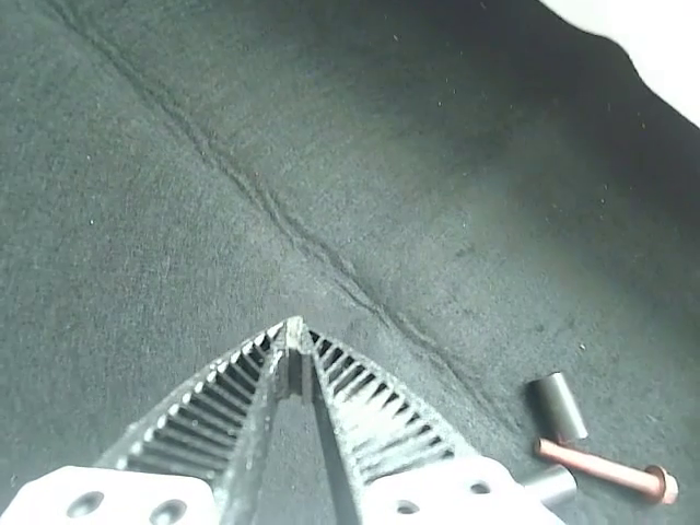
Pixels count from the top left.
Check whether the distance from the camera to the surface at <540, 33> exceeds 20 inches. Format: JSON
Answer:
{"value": false}
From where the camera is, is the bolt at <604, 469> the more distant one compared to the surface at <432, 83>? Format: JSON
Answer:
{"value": false}
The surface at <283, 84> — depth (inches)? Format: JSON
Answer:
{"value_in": 11}
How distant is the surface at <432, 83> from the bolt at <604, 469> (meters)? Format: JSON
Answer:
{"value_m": 0.22}
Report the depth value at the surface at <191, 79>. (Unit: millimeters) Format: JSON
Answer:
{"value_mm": 274}
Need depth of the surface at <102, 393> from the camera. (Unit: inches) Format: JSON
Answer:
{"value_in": 8}
